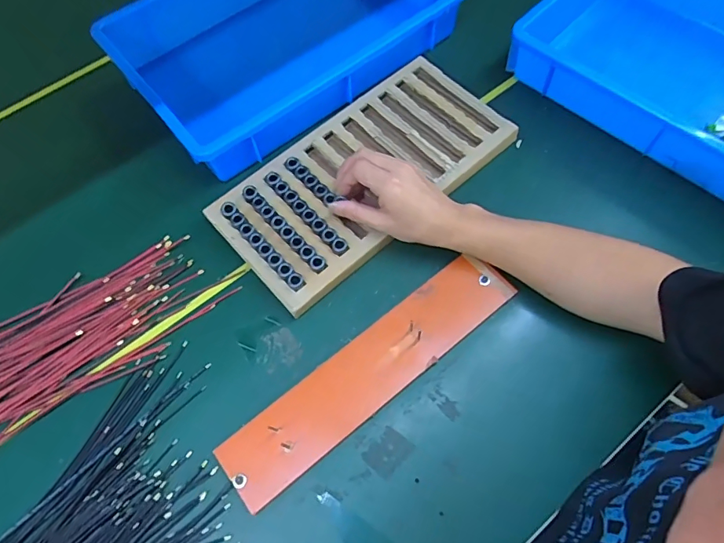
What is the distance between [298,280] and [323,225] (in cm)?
7.0

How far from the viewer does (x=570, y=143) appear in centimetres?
57.8

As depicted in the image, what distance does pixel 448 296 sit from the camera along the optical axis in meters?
0.496

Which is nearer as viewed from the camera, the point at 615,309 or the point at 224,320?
the point at 615,309

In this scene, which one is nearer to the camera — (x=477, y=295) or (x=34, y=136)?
(x=477, y=295)

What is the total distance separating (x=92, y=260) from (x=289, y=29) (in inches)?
17.65

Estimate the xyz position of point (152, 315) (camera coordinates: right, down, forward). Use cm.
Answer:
(-23.0, 4.9, 51.4)

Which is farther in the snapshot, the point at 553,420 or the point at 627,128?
the point at 627,128

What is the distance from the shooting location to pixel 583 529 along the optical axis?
14.14 inches

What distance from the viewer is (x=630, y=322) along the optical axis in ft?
1.489

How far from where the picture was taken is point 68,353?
1.624ft

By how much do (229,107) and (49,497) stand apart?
554mm

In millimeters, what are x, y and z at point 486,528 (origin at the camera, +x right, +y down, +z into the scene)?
(112, 231, 419)

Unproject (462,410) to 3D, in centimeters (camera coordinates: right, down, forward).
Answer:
(10.0, 13.8, 46.1)

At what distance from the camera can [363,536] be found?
421mm

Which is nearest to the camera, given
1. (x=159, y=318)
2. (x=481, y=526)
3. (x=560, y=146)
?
(x=481, y=526)

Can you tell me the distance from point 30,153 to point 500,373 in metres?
0.620

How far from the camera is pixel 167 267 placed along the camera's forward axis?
1.761ft

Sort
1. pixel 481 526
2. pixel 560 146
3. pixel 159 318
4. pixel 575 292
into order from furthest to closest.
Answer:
1. pixel 560 146
2. pixel 159 318
3. pixel 575 292
4. pixel 481 526

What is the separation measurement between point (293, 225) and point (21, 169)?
14.18 inches

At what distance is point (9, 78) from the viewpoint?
1.795 ft

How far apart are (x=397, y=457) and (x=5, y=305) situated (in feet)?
1.582

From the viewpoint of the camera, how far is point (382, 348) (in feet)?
1.571
